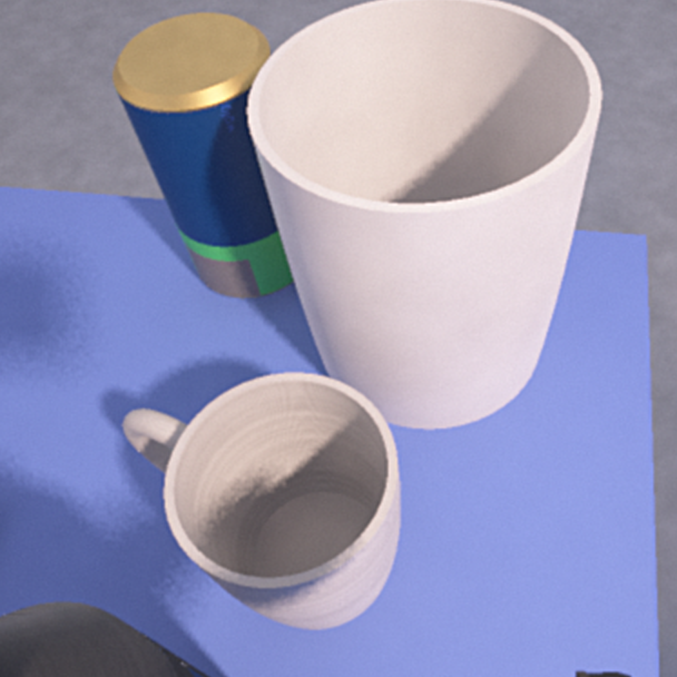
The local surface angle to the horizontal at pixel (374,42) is 90 deg.
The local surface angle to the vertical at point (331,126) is 1 deg.
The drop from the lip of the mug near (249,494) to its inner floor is 7.9 cm.
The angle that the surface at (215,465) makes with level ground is 88 deg.
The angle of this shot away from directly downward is 37 deg.
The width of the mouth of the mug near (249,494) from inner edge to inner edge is 6.9 cm.
